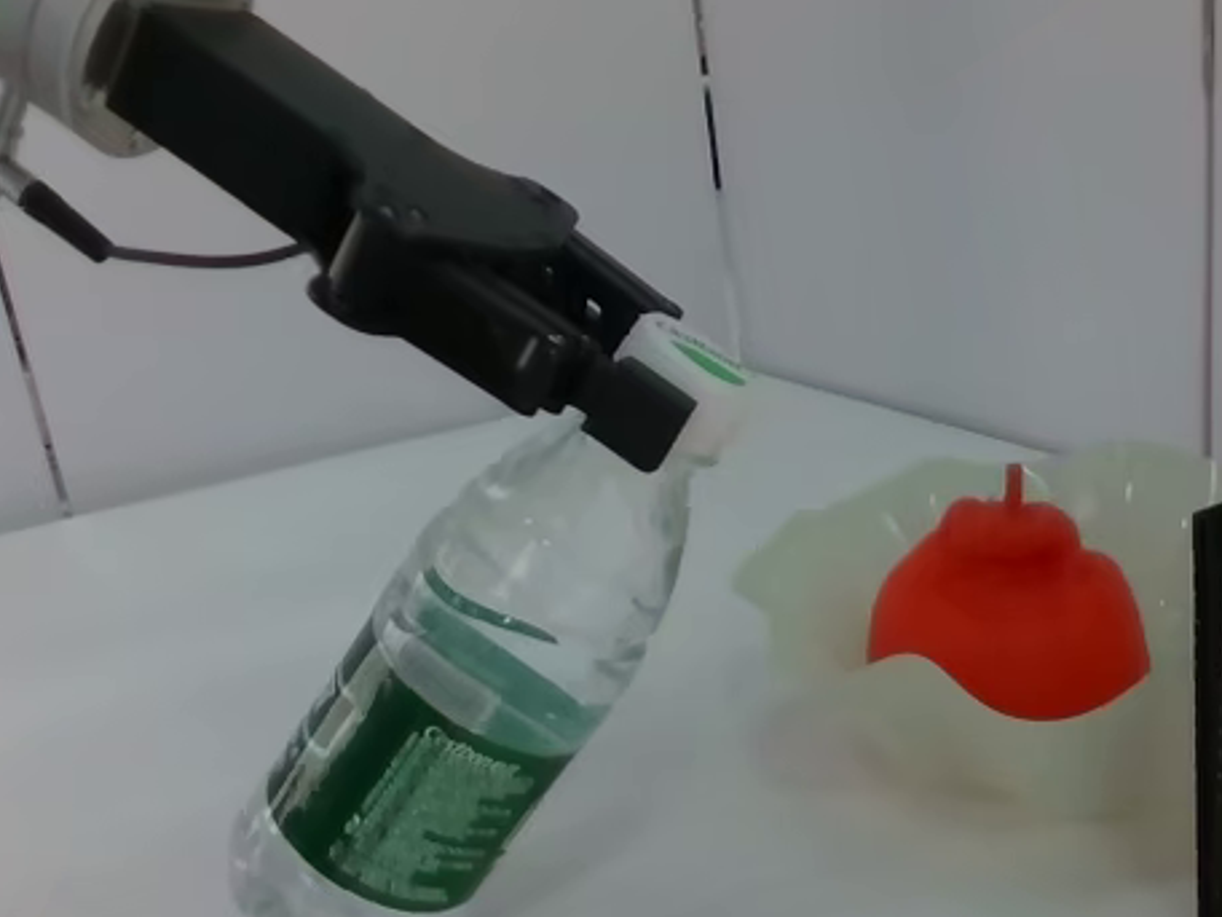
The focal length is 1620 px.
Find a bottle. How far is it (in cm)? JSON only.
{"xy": [510, 628], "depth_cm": 37.2}
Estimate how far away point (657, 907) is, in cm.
43.7
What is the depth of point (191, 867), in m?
0.483
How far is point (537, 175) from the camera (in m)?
0.940
